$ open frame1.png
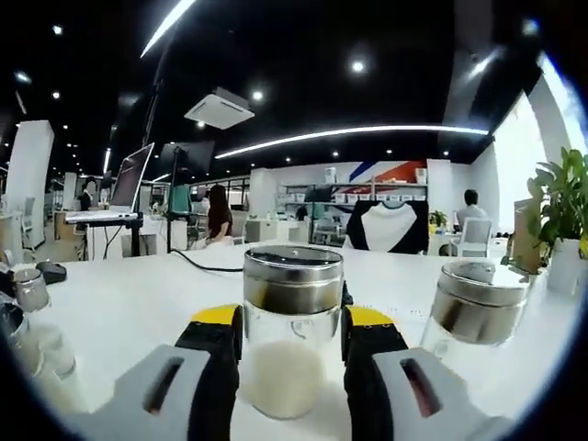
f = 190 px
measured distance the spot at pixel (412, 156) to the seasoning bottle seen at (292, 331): 5.4 metres
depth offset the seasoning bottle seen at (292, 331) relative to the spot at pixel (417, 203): -0.7 metres
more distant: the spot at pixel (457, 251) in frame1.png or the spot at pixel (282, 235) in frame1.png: The spot at pixel (282, 235) in frame1.png
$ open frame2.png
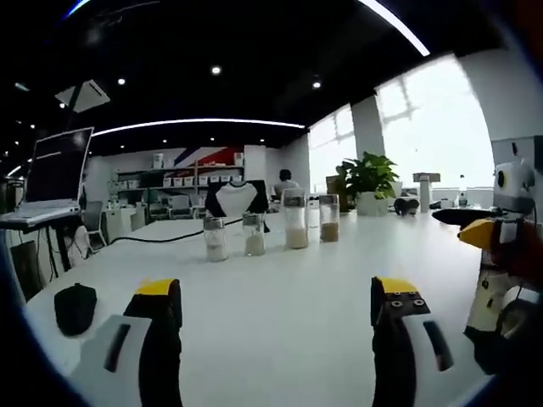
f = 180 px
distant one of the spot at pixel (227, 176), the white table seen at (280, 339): The spot at pixel (227, 176)
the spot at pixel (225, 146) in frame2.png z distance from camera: 5.2 metres
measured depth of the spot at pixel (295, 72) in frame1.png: 2.2 metres
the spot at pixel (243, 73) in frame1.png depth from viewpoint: 2.2 metres
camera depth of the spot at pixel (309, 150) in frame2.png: 4.5 metres
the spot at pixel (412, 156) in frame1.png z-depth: 4.1 metres
